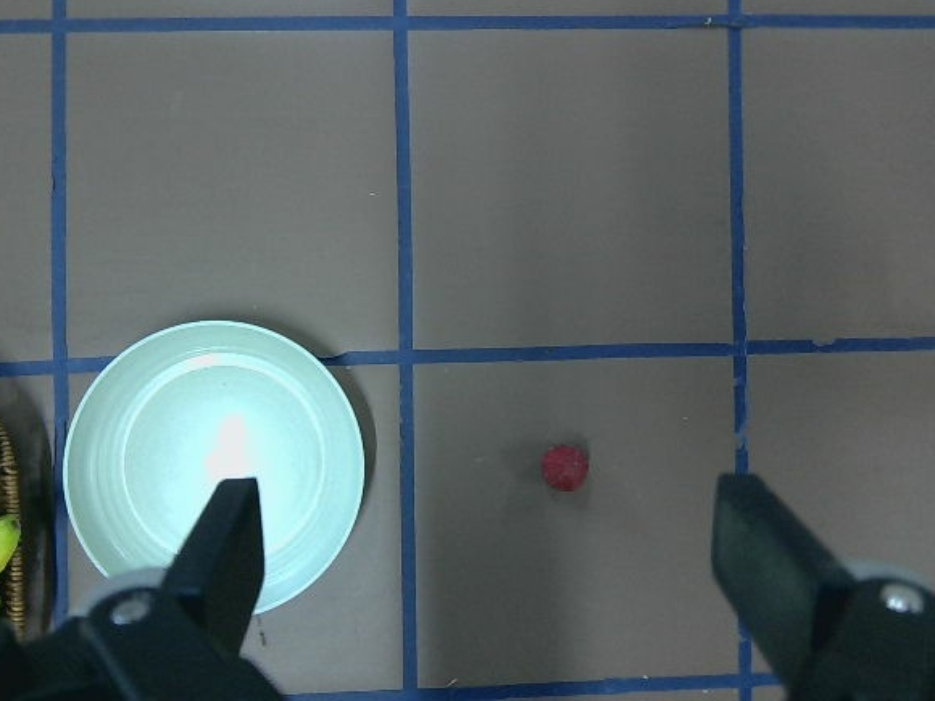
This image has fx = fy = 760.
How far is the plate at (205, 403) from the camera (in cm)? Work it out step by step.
Real span ≈ 19.4 cm
Edges: (70, 424), (360, 494)
Span in pixels = √((360 - 70)² + (494 - 424)²) = 298 px
Distance = focal length × real span / span in pixels = 760 × 19.4 / 298 = 49.5 cm
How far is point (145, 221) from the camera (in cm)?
51.7
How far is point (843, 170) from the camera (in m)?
0.538
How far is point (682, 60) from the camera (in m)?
0.533
